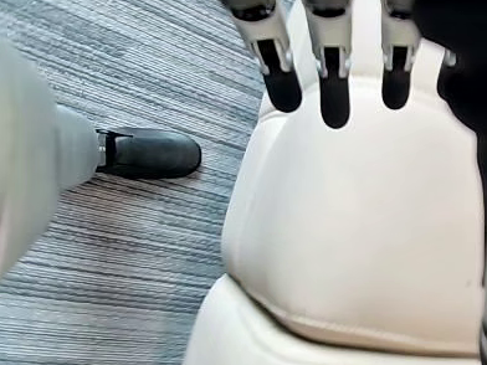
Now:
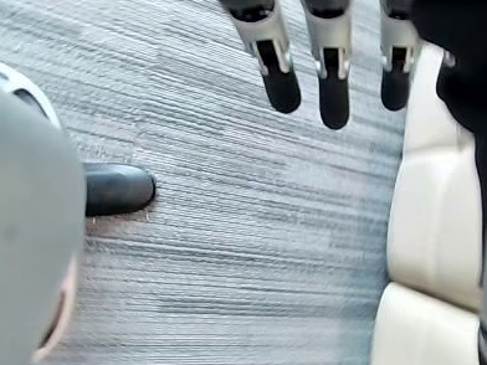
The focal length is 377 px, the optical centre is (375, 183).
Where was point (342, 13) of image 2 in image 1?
on the gripper
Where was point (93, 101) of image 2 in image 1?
out of view
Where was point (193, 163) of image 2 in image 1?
out of view
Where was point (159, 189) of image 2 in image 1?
out of view
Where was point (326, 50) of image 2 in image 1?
on the gripper
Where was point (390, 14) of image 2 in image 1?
on the gripper
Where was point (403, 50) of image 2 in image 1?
on the gripper
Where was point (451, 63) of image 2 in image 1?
on the gripper
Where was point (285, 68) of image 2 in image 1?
on the gripper
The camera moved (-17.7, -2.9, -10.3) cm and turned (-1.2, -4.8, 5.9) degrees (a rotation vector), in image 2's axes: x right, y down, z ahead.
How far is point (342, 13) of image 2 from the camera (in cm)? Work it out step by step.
In image 1: it moves with the camera, so can't triangulate
Depth by eye: about 13.6 cm
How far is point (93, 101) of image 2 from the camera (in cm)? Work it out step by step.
In image 1: out of view, so can't triangulate
Depth by eye: about 50.3 cm
